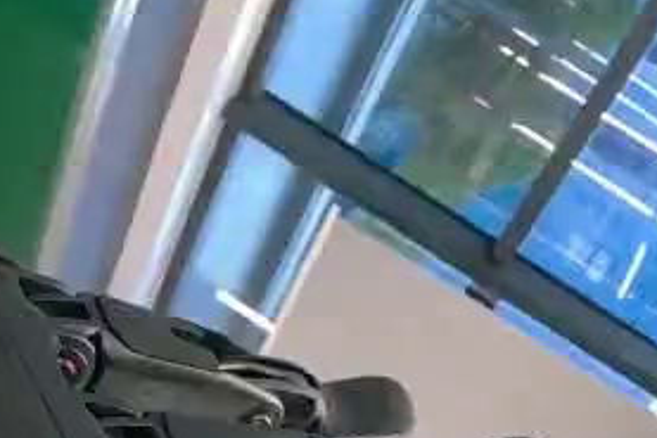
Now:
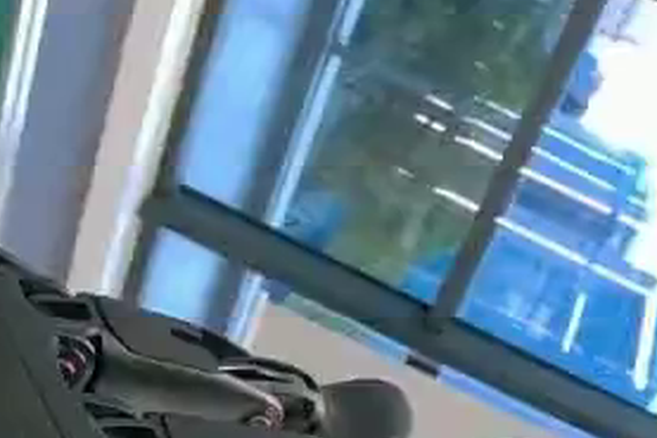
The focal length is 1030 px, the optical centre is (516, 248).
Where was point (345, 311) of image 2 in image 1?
[409, 233]
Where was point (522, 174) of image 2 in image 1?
[602, 118]
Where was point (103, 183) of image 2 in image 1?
[192, 80]
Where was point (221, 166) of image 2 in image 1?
[306, 77]
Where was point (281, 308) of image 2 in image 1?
[348, 225]
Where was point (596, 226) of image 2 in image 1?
out of view
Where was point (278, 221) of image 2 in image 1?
[354, 137]
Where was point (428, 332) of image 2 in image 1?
[489, 264]
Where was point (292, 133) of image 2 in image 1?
[377, 52]
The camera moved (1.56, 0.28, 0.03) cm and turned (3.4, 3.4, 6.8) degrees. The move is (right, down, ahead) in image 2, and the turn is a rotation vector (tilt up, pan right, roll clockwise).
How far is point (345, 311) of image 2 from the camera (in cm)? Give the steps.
Same point in image 1: (409, 233)
Lens distortion: small
With the camera's turn undone = (409, 233) rotated by (-3.4, -3.4, -6.8) degrees = (349, 311)
Disparity in x = 349 - 345 = 4 px, too small to triangulate
Estimated depth ≈ 349.2 cm
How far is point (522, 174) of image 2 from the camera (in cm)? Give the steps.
Same point in image 1: (602, 118)
Lens distortion: small
With the camera's turn undone = (602, 118) rotated by (-3.4, -3.4, -6.8) degrees = (528, 174)
Disparity in x = 528 - 522 = 6 px, too small to triangulate
Estimated depth ≈ 327.0 cm
